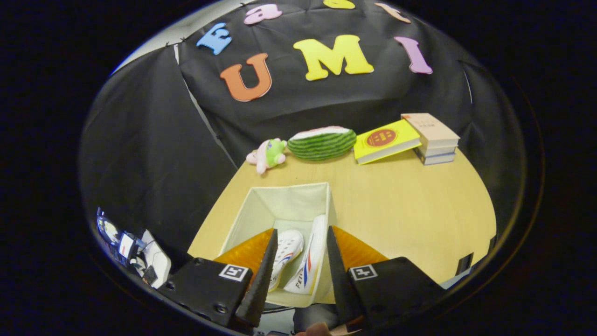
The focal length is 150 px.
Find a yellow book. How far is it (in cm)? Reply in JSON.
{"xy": [390, 139], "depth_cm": 52.8}
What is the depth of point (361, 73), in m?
0.59
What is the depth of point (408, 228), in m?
0.32
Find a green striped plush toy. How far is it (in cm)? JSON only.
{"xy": [320, 143], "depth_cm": 60.0}
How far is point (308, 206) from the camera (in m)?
0.38
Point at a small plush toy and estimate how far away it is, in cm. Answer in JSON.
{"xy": [268, 157], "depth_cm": 69.5}
